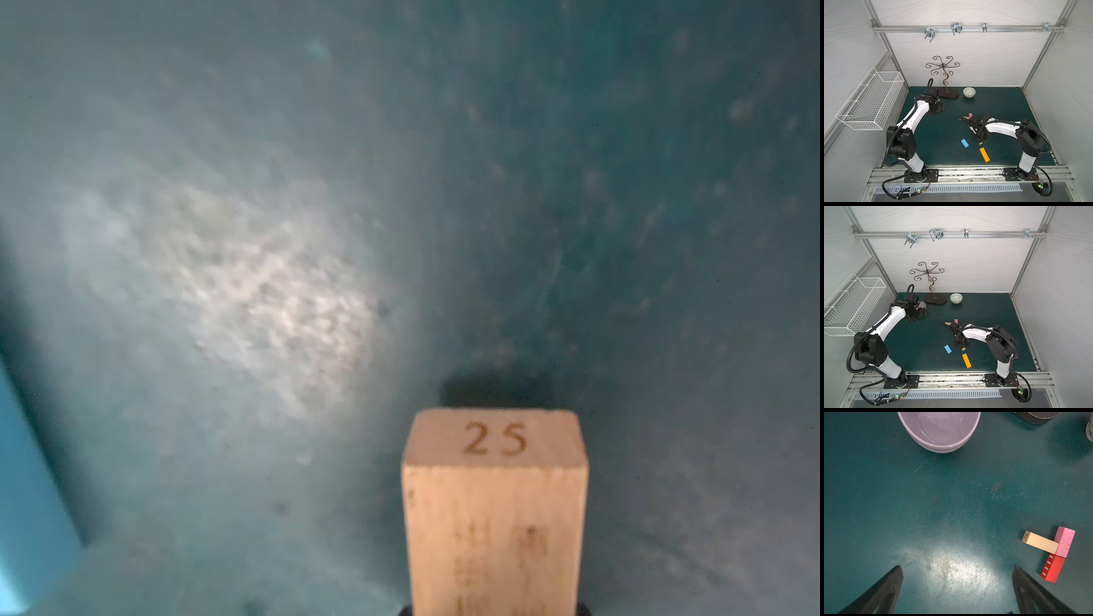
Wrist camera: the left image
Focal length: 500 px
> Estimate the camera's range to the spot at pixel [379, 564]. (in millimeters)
That's 96 mm.
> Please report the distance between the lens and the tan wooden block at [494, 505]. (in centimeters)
Its depth is about 7 cm.
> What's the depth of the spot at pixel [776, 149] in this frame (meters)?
Roughly 0.06 m from the viewpoint.
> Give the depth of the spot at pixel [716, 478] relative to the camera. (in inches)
The camera is 3 in from the spot at pixel [716, 478].
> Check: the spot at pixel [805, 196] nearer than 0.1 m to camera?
yes
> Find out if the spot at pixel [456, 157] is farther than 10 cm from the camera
no
